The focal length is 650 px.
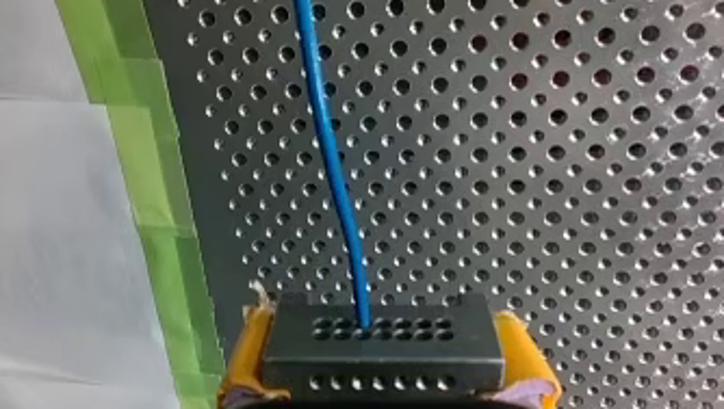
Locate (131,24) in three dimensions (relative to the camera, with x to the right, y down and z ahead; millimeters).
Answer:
(-124, -96, 360)

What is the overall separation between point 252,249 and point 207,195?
0.045 meters

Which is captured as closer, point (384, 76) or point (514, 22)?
point (514, 22)

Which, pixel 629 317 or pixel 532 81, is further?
pixel 629 317

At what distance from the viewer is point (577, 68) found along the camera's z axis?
0.327 meters

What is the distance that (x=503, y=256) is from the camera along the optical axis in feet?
1.267

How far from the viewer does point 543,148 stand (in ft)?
1.147

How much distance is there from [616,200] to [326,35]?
0.594ft

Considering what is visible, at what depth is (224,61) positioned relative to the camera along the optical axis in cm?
36.0

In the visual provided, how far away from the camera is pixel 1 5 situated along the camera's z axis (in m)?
0.369

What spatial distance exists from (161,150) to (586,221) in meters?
0.252

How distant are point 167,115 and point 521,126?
200 mm

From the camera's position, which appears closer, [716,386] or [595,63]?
[595,63]

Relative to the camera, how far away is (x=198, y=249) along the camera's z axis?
426 millimetres

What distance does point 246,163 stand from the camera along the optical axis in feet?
1.273

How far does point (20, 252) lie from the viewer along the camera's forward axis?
1.541 feet

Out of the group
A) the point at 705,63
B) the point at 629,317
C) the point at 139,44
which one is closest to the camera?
the point at 705,63

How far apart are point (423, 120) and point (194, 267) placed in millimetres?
187

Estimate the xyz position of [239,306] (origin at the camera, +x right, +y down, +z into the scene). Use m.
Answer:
(-0.084, 0.070, 0.443)

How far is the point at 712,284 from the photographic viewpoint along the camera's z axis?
0.370 metres

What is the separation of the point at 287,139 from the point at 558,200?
0.157 metres

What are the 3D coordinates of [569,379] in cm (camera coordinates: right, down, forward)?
(13.6, 11.5, 42.2)

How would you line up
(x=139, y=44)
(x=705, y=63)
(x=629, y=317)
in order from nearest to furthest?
(x=705, y=63) < (x=139, y=44) < (x=629, y=317)
